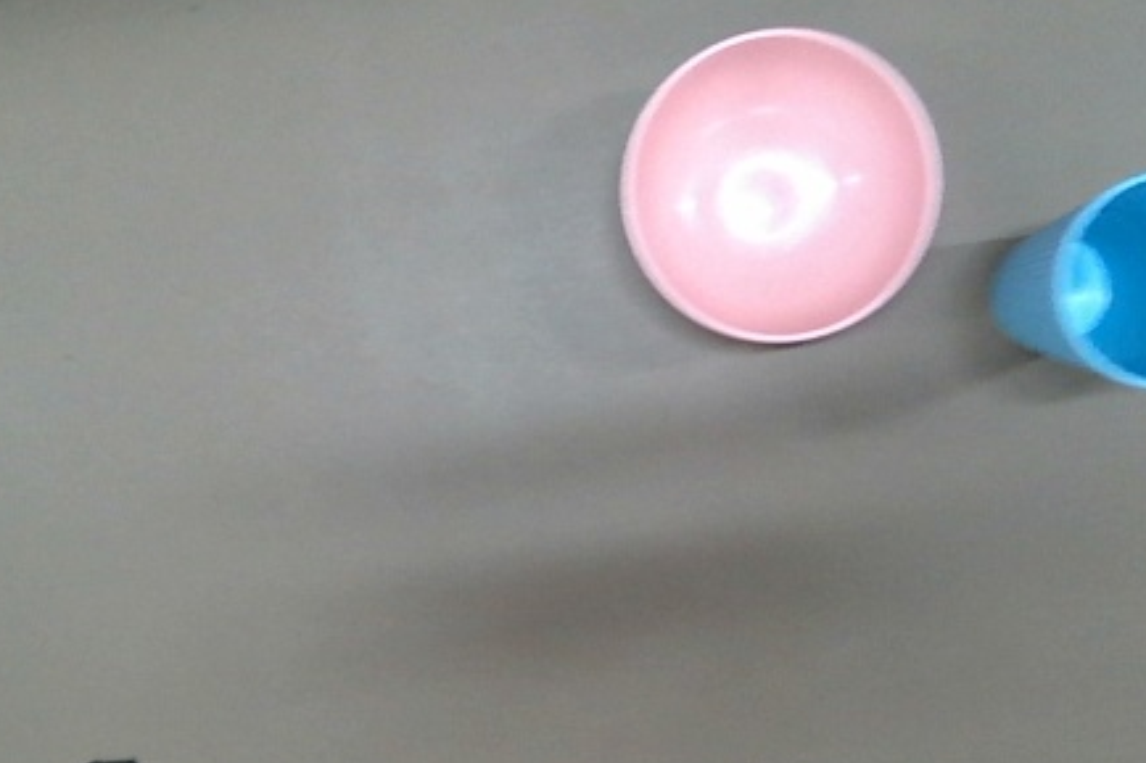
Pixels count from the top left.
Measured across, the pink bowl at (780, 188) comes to 14 centimetres.
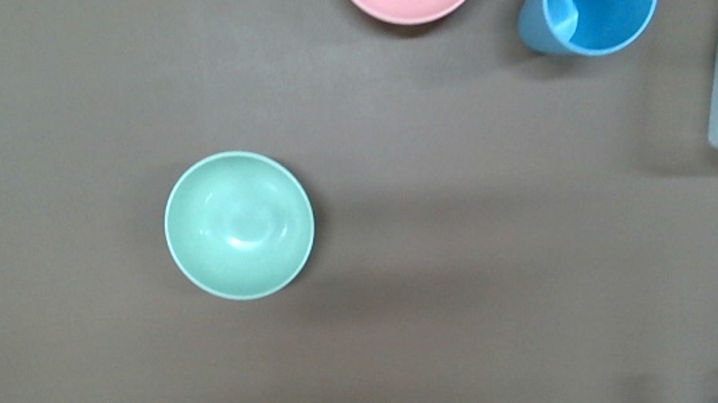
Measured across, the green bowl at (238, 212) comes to 14 centimetres.
